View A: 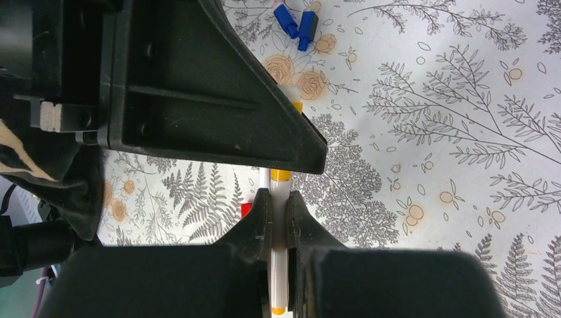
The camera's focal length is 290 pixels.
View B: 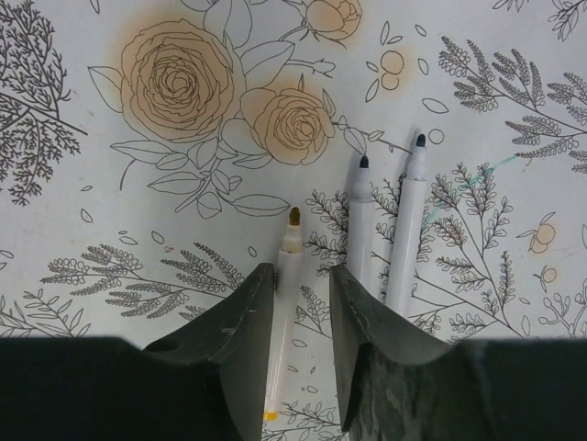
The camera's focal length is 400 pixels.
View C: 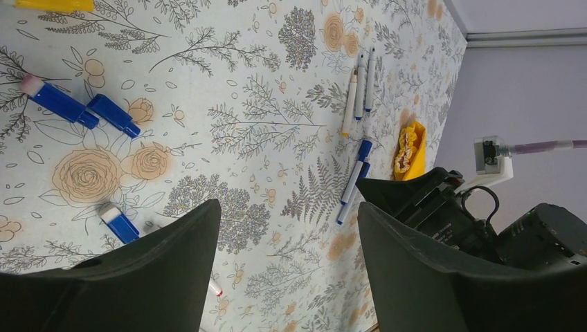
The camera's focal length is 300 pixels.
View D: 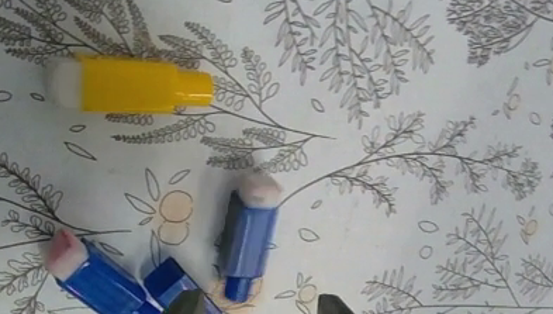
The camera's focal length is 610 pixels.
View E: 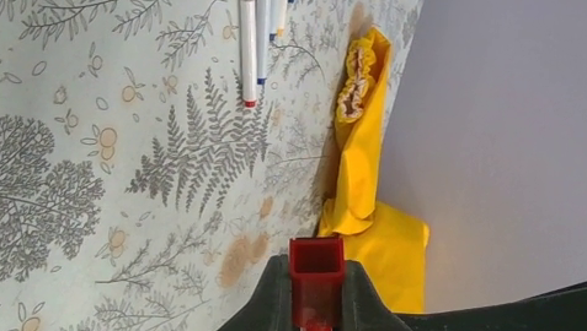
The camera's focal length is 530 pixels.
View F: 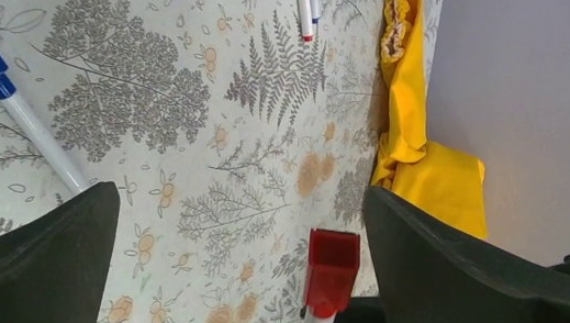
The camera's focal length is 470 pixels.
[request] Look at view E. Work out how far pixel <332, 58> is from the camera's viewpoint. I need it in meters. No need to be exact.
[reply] 0.50 m
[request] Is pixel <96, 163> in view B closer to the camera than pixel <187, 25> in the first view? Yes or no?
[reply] No
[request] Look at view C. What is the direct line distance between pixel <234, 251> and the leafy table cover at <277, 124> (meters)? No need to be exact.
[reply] 0.14 m
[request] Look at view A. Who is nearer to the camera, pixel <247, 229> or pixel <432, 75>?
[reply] Pixel <247, 229>
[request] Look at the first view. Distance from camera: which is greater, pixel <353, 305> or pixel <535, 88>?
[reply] Pixel <535, 88>
